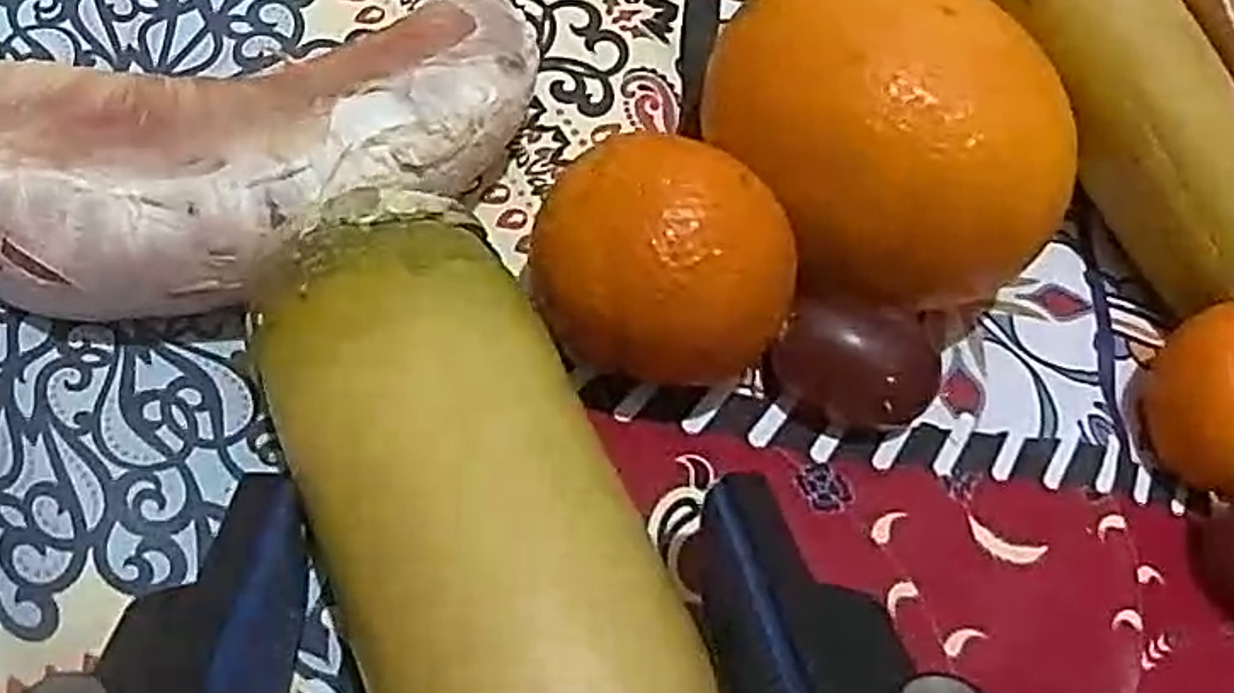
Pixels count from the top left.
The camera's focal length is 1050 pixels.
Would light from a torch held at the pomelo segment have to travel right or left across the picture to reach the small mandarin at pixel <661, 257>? Right.
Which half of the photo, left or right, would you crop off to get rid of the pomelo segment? Left.
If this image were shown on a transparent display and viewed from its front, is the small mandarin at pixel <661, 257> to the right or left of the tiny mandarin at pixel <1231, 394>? Left.
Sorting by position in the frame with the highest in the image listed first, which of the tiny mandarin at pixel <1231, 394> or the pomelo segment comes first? The pomelo segment.
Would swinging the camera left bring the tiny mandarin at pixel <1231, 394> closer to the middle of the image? No.
